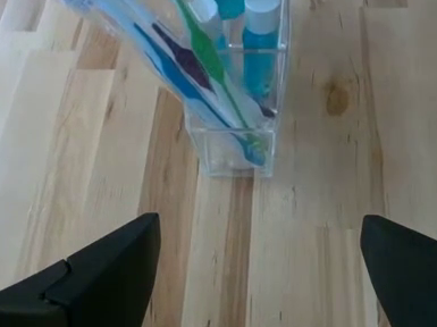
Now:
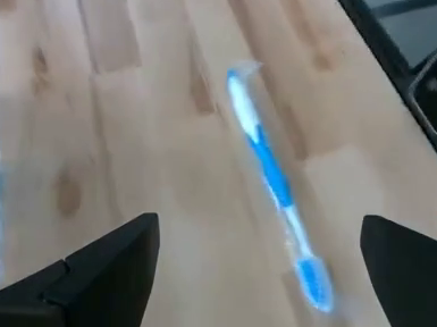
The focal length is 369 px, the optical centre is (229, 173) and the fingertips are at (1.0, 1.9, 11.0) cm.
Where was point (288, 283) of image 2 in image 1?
out of view
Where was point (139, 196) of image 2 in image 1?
[392, 115]
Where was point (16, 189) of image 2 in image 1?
[294, 81]
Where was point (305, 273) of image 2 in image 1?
out of view
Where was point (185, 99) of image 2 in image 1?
out of view
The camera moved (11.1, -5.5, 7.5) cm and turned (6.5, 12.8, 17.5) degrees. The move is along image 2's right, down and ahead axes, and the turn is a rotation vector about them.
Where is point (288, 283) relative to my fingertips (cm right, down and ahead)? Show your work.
In image 1: out of view, so can't triangulate
Depth ~ 22.3 cm
Right of the camera = (x - centre x) * depth / focal length = (288 - 229) * 22.3 / 369 = 3.6 cm
Down from the camera = (y - centre y) * depth / focal length = (283 - 173) * 22.3 / 369 = 6.6 cm
Offset = (right, down, depth) - fingertips = (3.6, 6.6, 22.3) - (1.0, 1.9, 11.0) = (2.6, 4.7, 11.3) cm
Would closing now pinch that exact spot? no
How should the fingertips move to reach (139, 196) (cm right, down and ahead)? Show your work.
In image 1: (392, 115)
Lens distortion: small
Corrected for the turn = (392, 115) rotated by (-6.5, -12.8, -17.5) degrees = (284, 129)
Parallax in x = 284 - 139 = 145 px
Pixels from centre = 284 - 229 = 55 px
Depth = (focal length * move right - pixels from centre * move ahead) / parallax = (369 * 11.1 - 55 * 7.5) / 145 = (4095.9 - 412.5) / 145 = 3683.4 / 145 = 25.4 cm
Right of the camera = (x - centre x) * depth / focal length = (139 - 229) * 25.4 / 369 = -6.2 cm
Down from the camera = (y - centre y) * depth / focal length = (196 - 173) * 25.4 / 369 = 1.6 cm
Offset = (right, down, depth) - fingertips = (-6.2, 1.6, 25.4) - (1.0, 1.9, 11.0) = (-7.2, -0.3, 14.4) cm
Would closing now pinch that exact spot? no
